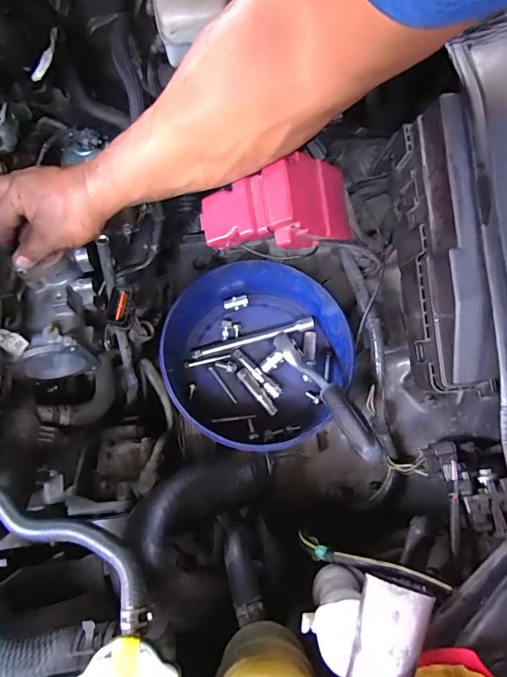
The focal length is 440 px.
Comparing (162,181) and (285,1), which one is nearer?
(285,1)

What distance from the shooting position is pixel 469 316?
0.316m

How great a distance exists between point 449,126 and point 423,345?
0.164 metres

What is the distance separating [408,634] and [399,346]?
289mm

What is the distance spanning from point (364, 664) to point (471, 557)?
0.597 ft

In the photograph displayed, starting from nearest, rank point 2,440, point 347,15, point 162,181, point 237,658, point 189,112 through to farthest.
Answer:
point 347,15
point 237,658
point 189,112
point 162,181
point 2,440

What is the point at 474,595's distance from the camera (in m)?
0.290

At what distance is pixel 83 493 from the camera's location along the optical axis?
1.681ft

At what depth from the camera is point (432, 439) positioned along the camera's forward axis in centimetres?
48.7

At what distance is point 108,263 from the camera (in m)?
0.460

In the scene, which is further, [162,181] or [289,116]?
[162,181]

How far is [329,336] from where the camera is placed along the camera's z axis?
524mm

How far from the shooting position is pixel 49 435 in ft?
1.678

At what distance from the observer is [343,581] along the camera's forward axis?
1.146 ft

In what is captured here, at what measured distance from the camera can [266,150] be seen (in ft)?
1.162

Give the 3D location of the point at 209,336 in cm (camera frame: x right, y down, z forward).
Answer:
(-5.3, -0.2, 53.3)

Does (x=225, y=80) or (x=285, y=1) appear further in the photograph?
(x=225, y=80)

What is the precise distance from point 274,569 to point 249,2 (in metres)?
0.547

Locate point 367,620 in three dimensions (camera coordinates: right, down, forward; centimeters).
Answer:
(6.8, 16.8, 26.4)

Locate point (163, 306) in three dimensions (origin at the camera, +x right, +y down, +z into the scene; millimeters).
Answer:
(-126, -44, 620)

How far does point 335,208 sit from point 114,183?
205mm

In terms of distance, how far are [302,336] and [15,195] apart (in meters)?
0.328

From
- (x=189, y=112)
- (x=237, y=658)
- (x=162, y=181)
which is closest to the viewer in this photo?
(x=237, y=658)
